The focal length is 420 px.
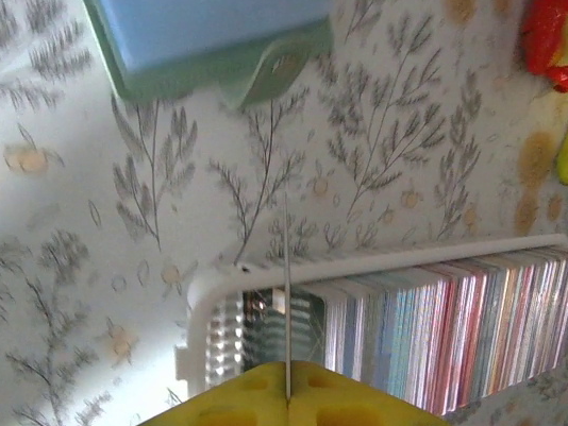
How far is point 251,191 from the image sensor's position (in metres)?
0.204

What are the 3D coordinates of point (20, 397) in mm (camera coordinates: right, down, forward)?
(-112, 79, 172)

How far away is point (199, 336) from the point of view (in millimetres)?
160

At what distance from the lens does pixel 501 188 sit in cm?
30.0

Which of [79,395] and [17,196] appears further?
[79,395]

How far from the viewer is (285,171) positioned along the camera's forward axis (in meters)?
0.211

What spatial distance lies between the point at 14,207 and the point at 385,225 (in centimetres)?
19.0

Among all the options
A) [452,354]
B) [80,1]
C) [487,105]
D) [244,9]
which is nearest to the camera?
[80,1]

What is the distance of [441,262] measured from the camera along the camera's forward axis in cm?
22.5

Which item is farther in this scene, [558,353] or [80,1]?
[558,353]

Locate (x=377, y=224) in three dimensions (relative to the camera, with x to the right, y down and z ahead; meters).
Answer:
(0.055, 0.007, 0.249)

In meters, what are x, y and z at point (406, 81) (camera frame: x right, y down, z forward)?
(0.069, -0.074, 0.236)

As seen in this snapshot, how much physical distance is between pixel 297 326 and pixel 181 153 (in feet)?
0.302

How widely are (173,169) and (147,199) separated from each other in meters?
0.017

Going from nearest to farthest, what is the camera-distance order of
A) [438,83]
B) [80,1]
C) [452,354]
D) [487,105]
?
1. [80,1]
2. [452,354]
3. [438,83]
4. [487,105]

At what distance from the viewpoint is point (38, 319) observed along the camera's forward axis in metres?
0.169

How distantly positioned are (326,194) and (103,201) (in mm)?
112

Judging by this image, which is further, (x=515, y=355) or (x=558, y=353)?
(x=558, y=353)

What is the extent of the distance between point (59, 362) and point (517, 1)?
0.329 meters

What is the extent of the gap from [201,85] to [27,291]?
4.39 inches

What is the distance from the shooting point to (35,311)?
6.60 inches

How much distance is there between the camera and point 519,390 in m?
0.383

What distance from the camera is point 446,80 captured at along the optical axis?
25.0 cm
